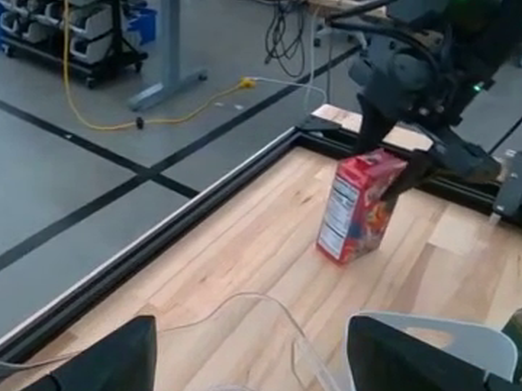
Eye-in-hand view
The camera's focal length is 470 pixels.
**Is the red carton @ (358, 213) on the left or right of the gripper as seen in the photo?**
right

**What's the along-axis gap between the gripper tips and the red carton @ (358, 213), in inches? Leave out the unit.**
15.3

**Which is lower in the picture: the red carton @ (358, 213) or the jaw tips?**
the jaw tips

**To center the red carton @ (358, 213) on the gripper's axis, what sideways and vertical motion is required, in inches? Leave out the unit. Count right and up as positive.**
(5.7, -2.7)

